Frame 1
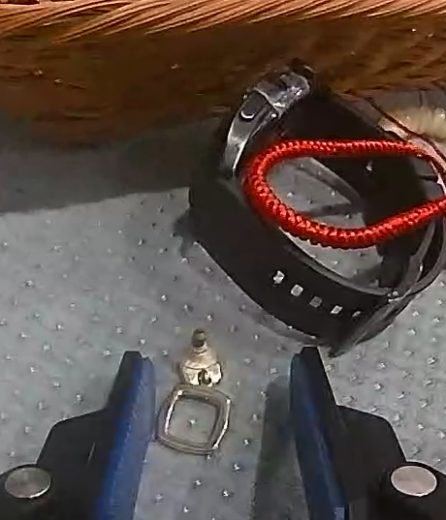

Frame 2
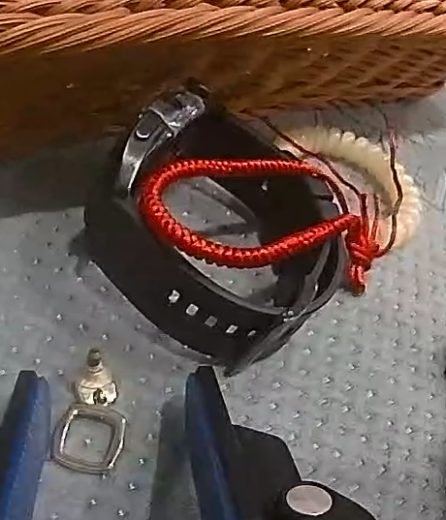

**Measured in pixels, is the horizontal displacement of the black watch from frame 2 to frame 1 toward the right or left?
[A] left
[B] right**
B

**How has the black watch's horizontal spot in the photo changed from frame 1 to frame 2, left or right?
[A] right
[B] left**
B

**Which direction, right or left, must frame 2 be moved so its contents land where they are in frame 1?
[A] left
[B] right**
B

